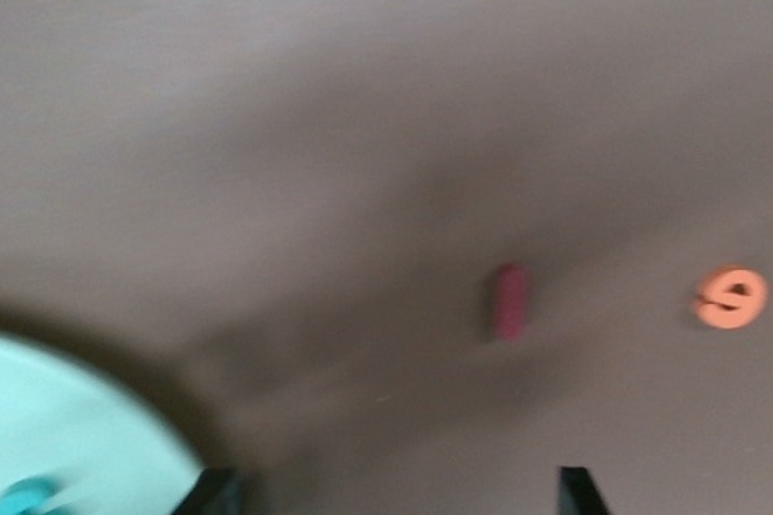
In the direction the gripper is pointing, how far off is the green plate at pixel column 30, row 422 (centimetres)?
Close to 4 centimetres.
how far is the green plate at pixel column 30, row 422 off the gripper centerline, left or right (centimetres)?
13 centimetres left to line up with the green plate at pixel column 30, row 422.
